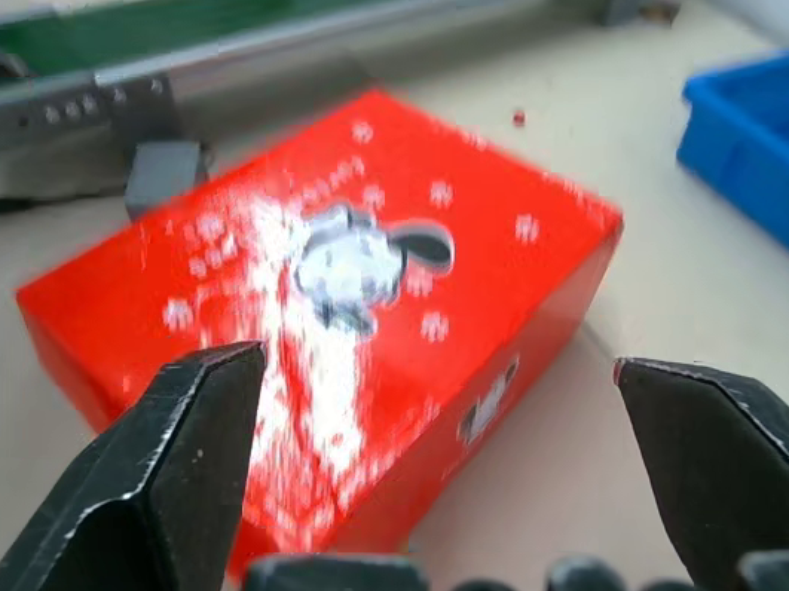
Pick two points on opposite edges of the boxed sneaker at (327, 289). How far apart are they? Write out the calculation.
Real size ≈ 16.8 cm
Endpoints: (222, 177), (476, 447)
Size in pixels = √((476 − 222)² + (447 − 177)²) = 371 px
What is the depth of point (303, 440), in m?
0.188
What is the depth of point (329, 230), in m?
0.253
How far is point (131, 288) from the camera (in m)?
0.225
